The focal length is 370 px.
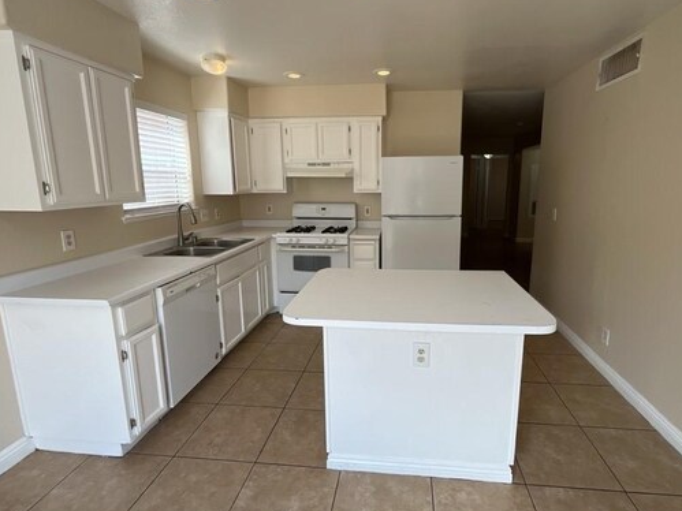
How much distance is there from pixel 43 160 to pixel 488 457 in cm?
253

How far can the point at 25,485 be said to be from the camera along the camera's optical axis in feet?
6.29

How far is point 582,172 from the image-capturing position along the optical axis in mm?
2861

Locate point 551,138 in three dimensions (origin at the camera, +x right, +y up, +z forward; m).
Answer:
(2.14, 1.18, 3.53)

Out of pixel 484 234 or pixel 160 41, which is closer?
pixel 160 41

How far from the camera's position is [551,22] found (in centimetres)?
214

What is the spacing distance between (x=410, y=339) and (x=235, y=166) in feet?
8.99

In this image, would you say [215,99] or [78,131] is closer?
[78,131]

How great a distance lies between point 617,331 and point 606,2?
2.04 m

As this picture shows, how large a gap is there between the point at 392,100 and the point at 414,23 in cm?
186

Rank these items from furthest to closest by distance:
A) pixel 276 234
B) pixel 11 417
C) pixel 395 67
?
pixel 276 234 → pixel 395 67 → pixel 11 417

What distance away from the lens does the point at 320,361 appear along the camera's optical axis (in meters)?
3.02

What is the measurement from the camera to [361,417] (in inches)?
71.2

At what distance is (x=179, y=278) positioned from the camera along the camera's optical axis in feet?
7.71

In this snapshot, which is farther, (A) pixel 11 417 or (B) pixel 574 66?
(B) pixel 574 66

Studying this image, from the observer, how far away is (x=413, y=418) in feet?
5.75

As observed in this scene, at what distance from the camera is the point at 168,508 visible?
173 centimetres

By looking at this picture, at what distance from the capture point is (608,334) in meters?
2.51

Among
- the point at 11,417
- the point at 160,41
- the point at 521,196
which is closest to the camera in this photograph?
the point at 11,417

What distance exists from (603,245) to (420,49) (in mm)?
1976

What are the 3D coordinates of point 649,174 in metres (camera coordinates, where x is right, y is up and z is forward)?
(1.86, 0.49, 2.06)

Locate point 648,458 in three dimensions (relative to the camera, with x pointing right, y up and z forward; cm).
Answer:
(160, -105, 181)

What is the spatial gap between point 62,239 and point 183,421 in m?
1.28
